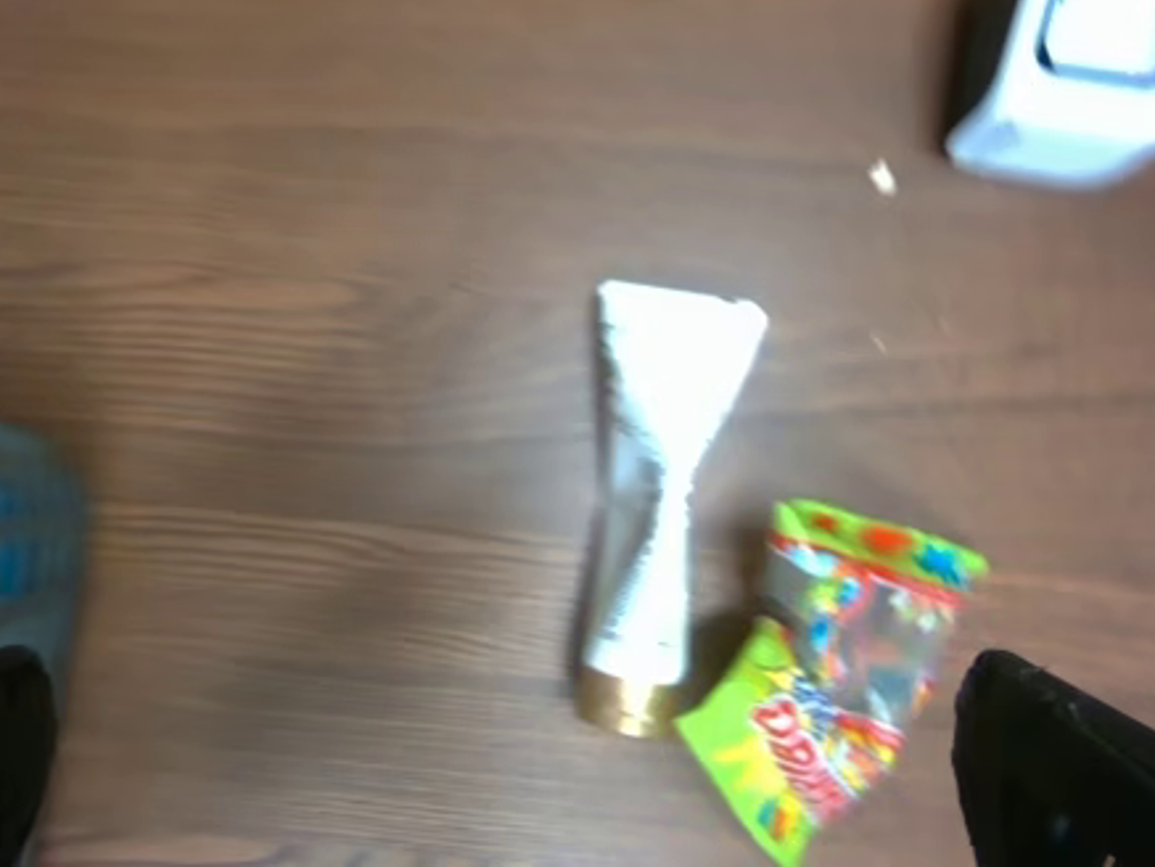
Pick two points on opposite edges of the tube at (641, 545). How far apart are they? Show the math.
Real size: about 21.7 cm
Opposite edges: (611, 729), (684, 291)
Size in pixels = sqrt((684 - 611)^2 + (729 - 291)^2) = 444 px
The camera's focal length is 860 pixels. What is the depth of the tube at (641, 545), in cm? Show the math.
Distance from the camera = focal length * real size / size in pixels = 860 * 21.7 / 444 = 42.0 cm
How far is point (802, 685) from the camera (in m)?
0.371
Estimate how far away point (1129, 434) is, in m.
0.454
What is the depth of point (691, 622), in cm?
44.1
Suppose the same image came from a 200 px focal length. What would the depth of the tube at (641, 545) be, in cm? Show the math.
Distance from the camera = focal length * real size / size in pixels = 200 * 21.7 / 444 = 9.8 cm
